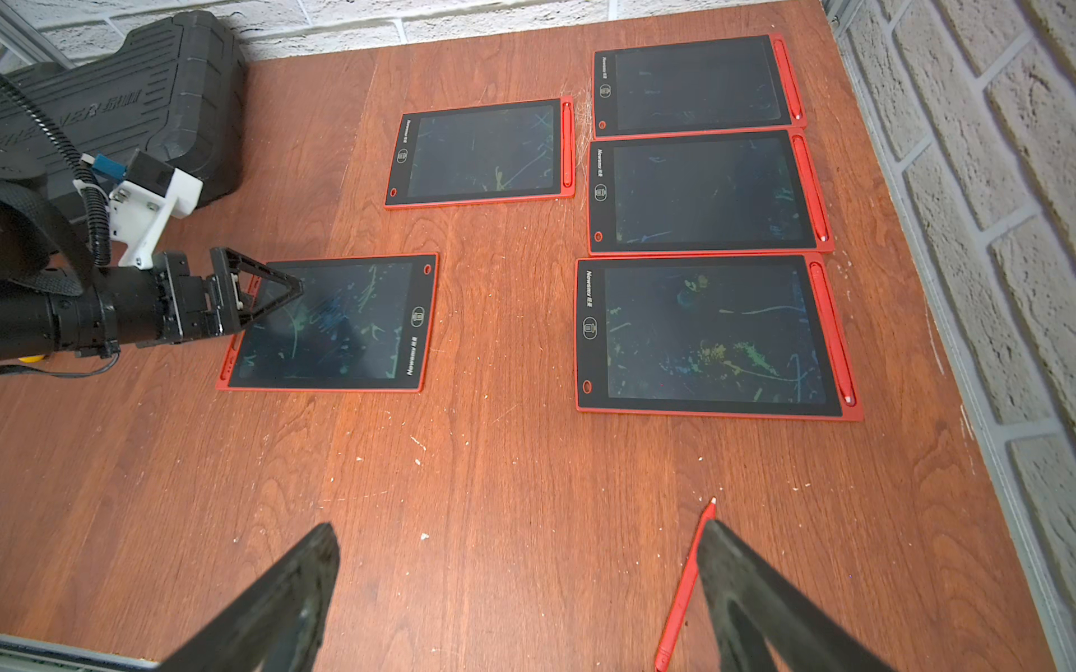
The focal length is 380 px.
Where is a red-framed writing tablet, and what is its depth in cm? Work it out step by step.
Location: (332, 322)
Edge pixels: (327, 390), (328, 259)
Span in pixels = sqrt((328 - 327)^2 + (390 - 259)^2) = 131 px
True span: about 13.7 cm
Distance = focal length * true span / span in pixels = 380 * 13.7 / 131 = 39.7 cm
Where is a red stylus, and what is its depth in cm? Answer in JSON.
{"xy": [687, 582], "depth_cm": 27.3}
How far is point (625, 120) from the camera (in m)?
0.436
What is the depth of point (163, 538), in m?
0.329
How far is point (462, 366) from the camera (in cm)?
35.3
